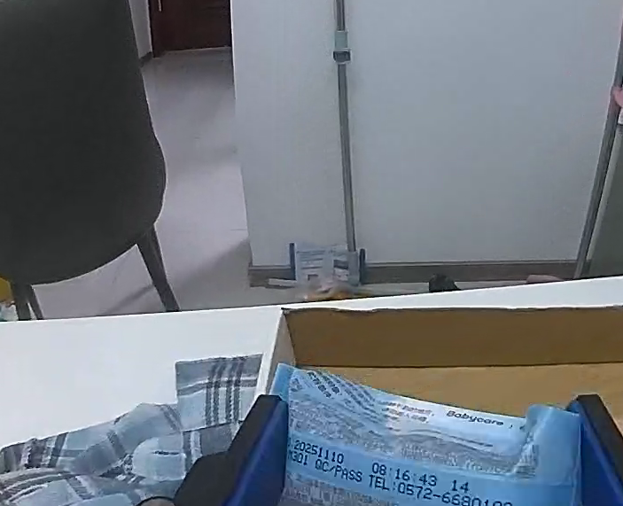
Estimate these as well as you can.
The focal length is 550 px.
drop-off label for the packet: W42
Query: What is the distance between the camera and the dark chair seen at (49, 135)?
Result: about 0.812 m
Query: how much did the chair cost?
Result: can't tell from a photo
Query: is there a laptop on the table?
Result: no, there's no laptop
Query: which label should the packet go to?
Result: the packet should go to W42.
Query: What depth does the camera see the point seen at (341, 37) at?
Result: about 1.123 m
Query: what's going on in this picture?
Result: a gripper with blue and black jaws is holding a light blue printed packet over an open box on a white table, with a checked cloth beside it and a dark chair in the background.
Query: What distance separates the white desk seen at (75, 366) from the camera?
Result: about 0.297 m
